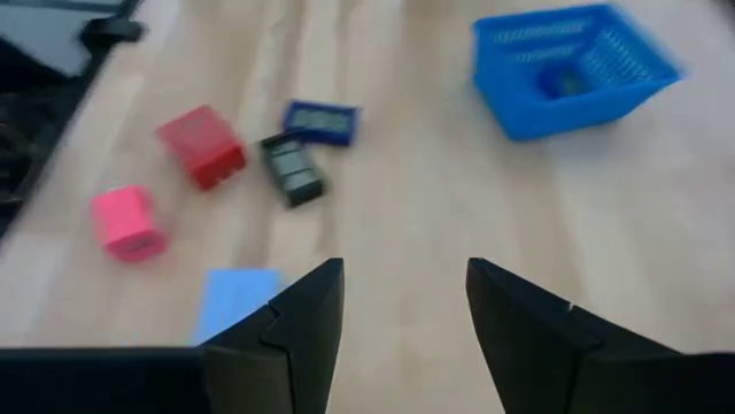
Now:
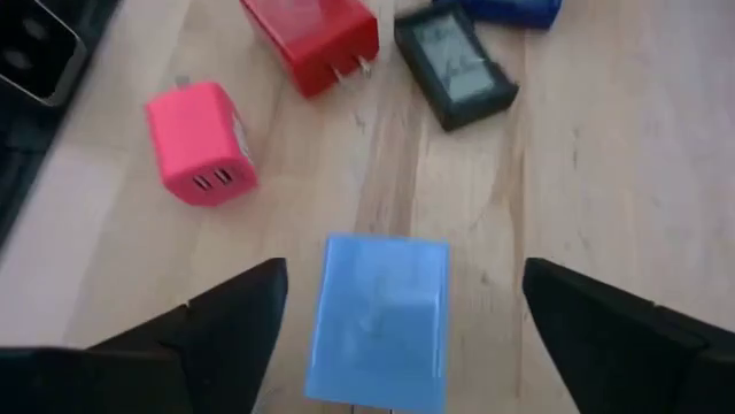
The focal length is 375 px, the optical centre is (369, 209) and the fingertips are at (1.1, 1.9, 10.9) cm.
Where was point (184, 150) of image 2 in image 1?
[118, 226]
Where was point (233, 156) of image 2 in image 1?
[152, 229]
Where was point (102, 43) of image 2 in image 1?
[52, 159]
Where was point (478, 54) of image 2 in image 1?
[305, 163]
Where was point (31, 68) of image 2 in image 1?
[8, 175]
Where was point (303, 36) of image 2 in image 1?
[197, 155]
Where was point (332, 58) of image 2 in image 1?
[215, 169]
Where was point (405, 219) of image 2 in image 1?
[262, 261]
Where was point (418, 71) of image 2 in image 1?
[273, 173]
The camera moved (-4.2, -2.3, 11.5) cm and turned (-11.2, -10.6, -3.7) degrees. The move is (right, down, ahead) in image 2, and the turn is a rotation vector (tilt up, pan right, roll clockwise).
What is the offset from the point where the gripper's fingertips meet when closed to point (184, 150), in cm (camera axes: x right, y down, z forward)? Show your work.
Match in image 1: (118, 226)
Lens distortion: small, but the point shifts too little to triangulate reliably
Depth ≈ 14.0 cm
Right of the camera = (x − centre x) × depth / focal length = (184 − 369) × 14.0 / 375 = -6.9 cm
Down from the camera = (y − centre y) × depth / focal length = (150 − 209) × 14.0 / 375 = -2.2 cm
Offset = (right, down, depth) − fingertips = (-6.9, -2.2, 14.0) − (1.1, 1.9, 10.9) = (-8.0, -4.1, 3.1) cm
Between the fingers? no
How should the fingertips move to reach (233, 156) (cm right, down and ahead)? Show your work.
Match in image 1: (152, 229)
Lens distortion: small, but the point shifts too little to triangulate reliably
Depth ≈ 14.3 cm
Right of the camera = (x − centre x) × depth / focal length = (233 − 369) × 14.3 / 375 = -5.2 cm
Down from the camera = (y − centre y) × depth / focal length = (156 − 209) × 14.3 / 375 = -2.0 cm
Offset = (right, down, depth) − fingertips = (-5.2, -2.0, 14.3) − (1.1, 1.9, 10.9) = (-6.3, -3.9, 3.4) cm
Between the fingers? no
